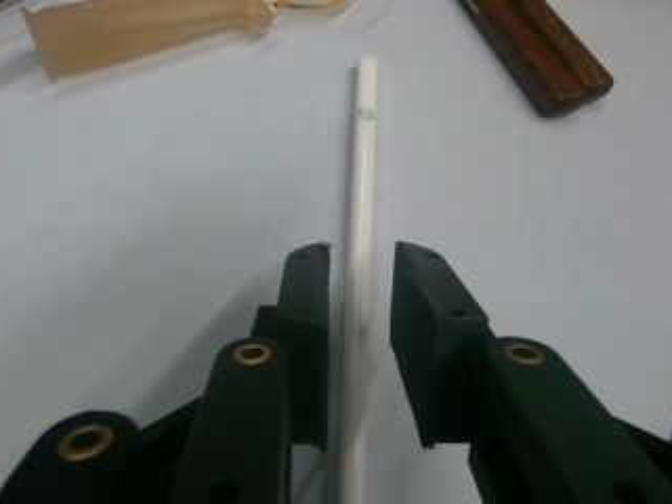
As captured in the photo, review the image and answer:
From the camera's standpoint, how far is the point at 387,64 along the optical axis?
7.10 inches

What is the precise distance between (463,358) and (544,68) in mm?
148

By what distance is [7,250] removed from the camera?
11.9cm

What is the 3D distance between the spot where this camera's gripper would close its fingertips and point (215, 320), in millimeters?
40

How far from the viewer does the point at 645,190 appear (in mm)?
173

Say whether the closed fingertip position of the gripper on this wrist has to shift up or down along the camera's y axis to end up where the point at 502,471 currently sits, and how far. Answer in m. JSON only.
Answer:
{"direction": "down", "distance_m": 0.023}

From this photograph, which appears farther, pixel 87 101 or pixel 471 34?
pixel 471 34

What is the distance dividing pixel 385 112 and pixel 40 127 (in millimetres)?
115

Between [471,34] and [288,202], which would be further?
[471,34]

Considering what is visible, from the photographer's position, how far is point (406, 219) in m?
0.147

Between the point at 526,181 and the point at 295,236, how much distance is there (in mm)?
87

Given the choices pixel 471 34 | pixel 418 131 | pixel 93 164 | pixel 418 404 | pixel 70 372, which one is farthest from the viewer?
pixel 471 34

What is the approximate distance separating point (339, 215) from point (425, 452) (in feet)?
0.234

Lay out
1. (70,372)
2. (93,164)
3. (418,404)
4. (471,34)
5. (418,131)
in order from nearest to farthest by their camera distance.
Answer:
(418,404)
(70,372)
(93,164)
(418,131)
(471,34)

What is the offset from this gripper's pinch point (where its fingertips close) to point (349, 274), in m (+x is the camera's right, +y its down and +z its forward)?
(-0.002, -0.001, 0.017)

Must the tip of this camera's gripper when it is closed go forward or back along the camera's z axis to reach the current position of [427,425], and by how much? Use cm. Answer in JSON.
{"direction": "back", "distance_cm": 3.8}

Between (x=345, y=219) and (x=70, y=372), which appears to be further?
(x=345, y=219)

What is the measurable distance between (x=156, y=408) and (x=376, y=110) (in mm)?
122

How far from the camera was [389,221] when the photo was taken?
14.5 centimetres

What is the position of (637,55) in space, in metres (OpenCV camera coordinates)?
(0.139, -0.091, 0.214)

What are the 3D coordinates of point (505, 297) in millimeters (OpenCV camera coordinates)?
(51, 14, 140)

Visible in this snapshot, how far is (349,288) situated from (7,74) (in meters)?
0.132

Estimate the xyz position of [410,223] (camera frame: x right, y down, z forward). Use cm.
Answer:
(2.4, -0.9, 14.7)

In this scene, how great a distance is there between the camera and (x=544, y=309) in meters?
0.141

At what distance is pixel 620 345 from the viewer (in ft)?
0.458

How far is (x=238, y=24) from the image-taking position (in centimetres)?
16.9

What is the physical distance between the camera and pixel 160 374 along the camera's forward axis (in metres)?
0.111
